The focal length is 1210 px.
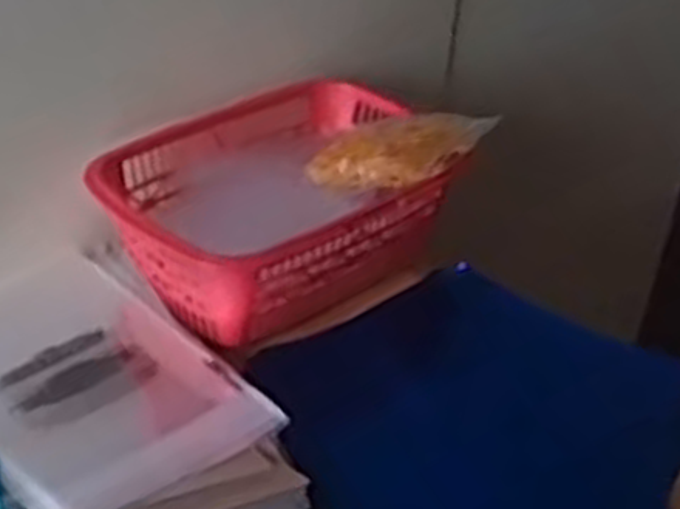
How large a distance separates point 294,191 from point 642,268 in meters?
0.802

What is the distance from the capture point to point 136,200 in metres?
0.765

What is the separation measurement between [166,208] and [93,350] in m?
0.128

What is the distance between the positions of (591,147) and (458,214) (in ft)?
0.675

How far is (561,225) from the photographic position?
1.485 meters

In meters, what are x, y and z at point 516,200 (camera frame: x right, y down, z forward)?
(0.218, -0.067, 1.483)

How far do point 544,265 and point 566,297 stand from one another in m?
0.053

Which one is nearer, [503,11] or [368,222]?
[368,222]

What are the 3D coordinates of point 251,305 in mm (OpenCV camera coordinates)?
(-50, 29, 691)

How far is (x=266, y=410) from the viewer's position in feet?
2.153

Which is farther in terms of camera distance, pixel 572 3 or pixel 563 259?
pixel 563 259

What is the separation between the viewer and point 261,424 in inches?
25.81

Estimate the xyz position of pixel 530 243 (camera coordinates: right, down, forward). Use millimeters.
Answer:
(241, -14, 1517)

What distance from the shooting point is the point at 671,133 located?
1354 millimetres

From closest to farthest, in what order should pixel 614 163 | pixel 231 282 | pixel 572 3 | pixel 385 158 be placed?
1. pixel 231 282
2. pixel 385 158
3. pixel 572 3
4. pixel 614 163

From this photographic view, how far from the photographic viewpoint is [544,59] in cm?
130.0

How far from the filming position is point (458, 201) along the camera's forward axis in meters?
1.510

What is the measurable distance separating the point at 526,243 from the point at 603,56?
0.318 meters

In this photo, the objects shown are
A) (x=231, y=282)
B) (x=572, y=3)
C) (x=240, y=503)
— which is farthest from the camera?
(x=572, y=3)

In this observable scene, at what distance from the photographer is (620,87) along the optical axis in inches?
51.54

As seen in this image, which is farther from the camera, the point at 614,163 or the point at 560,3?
the point at 614,163

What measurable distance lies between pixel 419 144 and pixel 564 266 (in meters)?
0.789

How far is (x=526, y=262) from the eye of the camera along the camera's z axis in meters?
1.535
